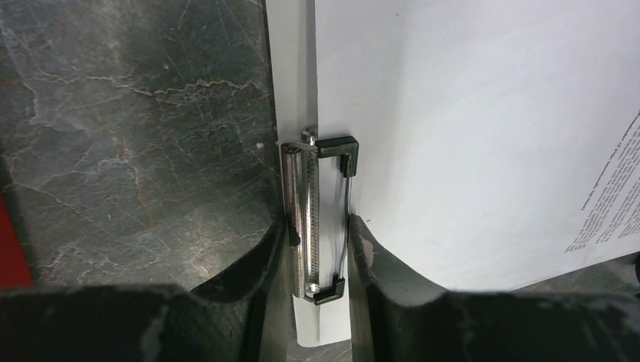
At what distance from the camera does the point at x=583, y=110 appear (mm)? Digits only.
173
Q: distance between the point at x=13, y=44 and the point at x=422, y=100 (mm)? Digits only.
131
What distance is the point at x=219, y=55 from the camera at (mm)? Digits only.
102
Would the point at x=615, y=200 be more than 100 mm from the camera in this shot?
Yes.
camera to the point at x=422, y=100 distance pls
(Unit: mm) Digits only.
137
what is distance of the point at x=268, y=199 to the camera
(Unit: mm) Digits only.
141
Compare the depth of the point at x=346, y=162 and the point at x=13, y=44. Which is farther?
point at x=346, y=162
